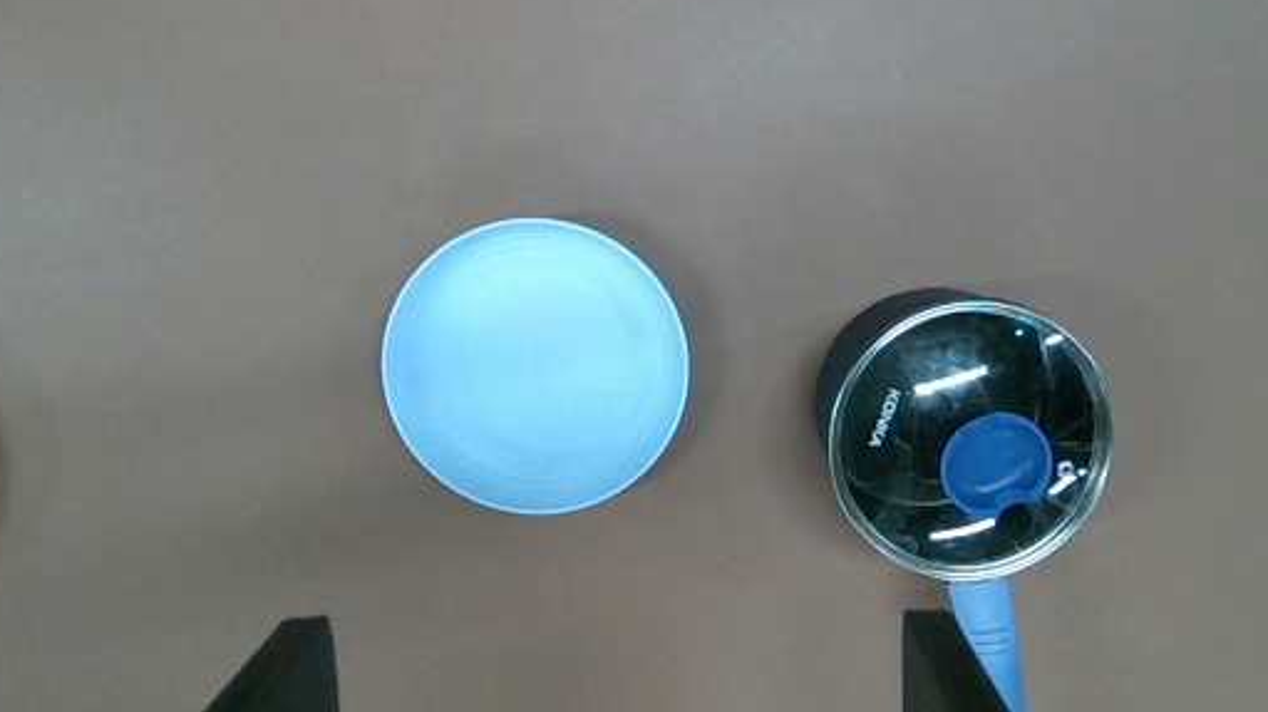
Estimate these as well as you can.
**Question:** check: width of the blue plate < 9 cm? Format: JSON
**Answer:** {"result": false}

